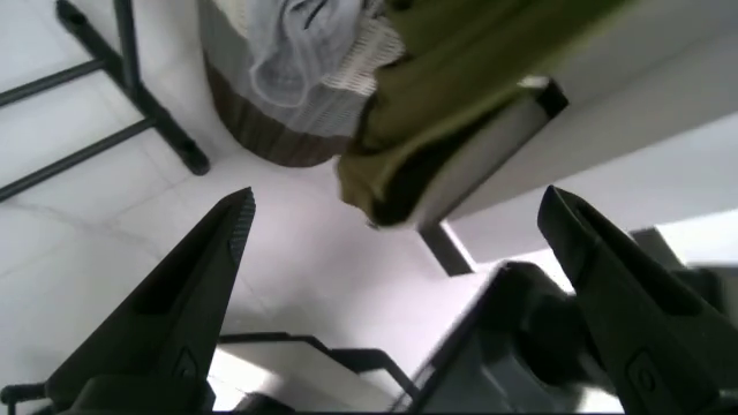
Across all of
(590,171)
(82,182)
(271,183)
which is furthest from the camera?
(271,183)

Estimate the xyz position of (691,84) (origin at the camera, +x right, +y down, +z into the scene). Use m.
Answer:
(0.526, -0.203, 0.609)

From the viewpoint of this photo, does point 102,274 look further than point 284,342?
Yes

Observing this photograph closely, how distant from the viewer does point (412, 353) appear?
2.863 ft

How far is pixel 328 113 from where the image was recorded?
2.098 feet

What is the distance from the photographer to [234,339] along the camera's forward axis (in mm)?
486

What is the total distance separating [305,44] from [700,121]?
48.9 centimetres

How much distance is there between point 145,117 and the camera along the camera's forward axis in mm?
732

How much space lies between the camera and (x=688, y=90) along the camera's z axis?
59.5 centimetres

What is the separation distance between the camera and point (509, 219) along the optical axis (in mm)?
745

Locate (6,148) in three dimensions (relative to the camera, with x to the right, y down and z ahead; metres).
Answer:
(-0.616, -0.103, 0.622)

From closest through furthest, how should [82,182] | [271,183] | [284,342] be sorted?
[284,342]
[82,182]
[271,183]

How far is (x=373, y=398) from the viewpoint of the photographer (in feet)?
1.79

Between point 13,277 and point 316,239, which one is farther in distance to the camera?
point 316,239

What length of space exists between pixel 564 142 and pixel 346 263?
562mm

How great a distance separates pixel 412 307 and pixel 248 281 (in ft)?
1.28

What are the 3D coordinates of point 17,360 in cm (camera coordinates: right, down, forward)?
(-53.7, 23.1, 56.1)

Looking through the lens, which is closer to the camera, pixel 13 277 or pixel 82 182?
pixel 13 277

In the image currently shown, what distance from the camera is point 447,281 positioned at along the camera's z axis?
3.177ft

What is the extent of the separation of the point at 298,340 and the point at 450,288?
537 millimetres

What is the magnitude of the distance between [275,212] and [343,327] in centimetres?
29.2

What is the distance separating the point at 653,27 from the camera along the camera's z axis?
101.2 centimetres

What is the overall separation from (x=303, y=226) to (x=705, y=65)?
809 millimetres
